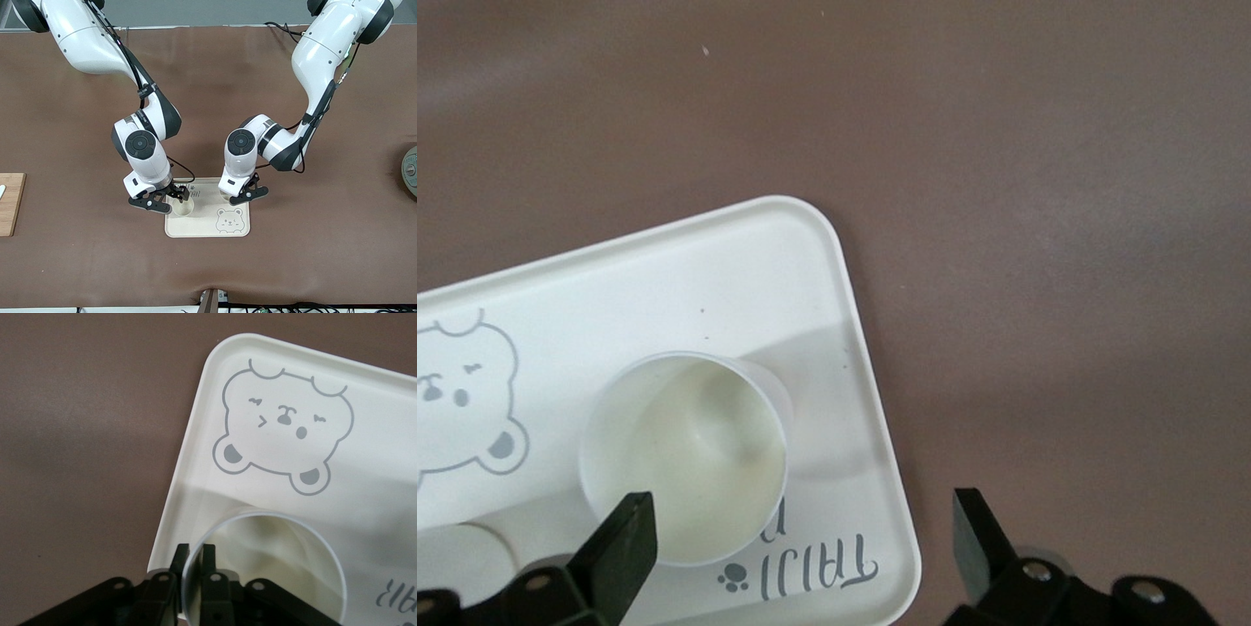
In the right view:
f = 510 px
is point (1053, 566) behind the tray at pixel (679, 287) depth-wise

No.

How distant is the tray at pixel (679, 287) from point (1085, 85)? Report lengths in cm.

Roughly 23.3cm.

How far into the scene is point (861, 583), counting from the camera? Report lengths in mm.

Roughly 256mm.

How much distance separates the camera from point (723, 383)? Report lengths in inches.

Roughly 10.3in.

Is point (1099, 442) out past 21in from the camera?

No.

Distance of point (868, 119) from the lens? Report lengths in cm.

Roughly 26.1cm.

